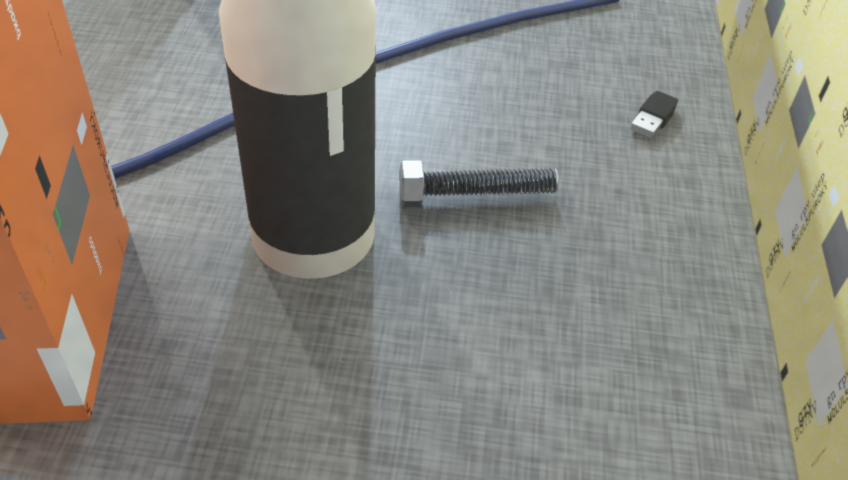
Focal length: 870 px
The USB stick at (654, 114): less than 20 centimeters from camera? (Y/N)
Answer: N
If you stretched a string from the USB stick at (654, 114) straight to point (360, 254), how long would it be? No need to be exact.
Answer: 17 centimeters
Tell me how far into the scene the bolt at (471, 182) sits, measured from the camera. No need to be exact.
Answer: 40 centimeters
